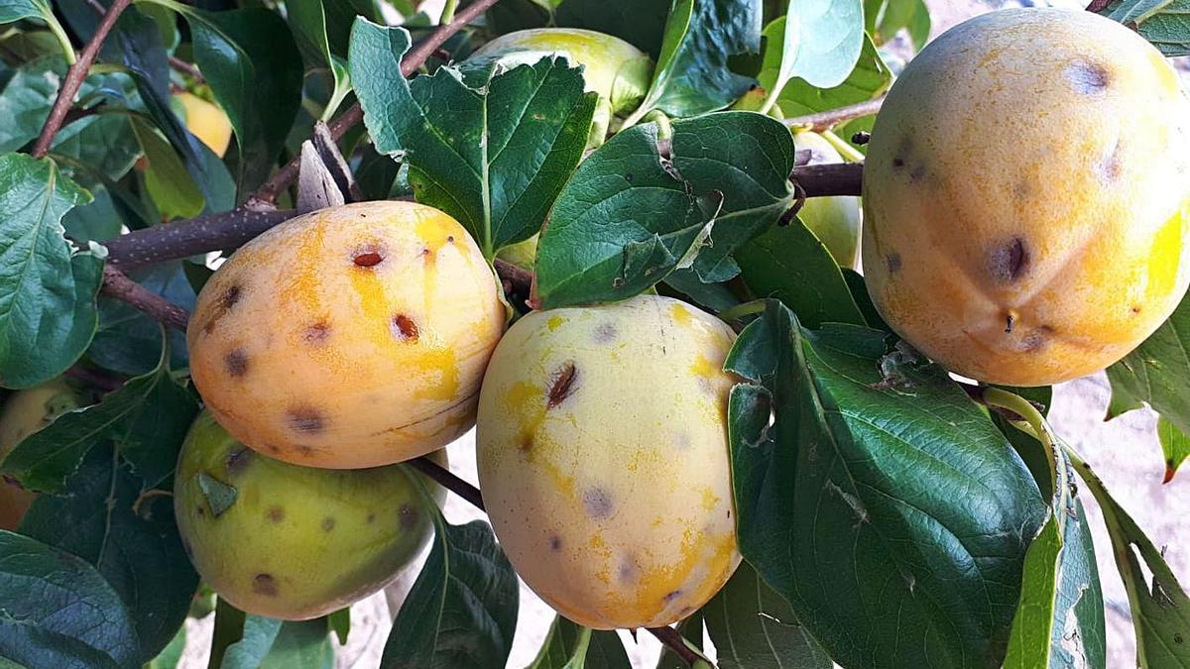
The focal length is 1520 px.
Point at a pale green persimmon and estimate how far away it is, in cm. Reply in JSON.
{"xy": [612, 460], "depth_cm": 34.1}
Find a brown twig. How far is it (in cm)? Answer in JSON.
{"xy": [835, 116], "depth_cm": 45.7}
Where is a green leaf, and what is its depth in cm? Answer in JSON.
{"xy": [476, 134], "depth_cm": 38.7}
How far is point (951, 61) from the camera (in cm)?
33.6
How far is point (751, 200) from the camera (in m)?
0.373
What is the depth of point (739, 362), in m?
0.356
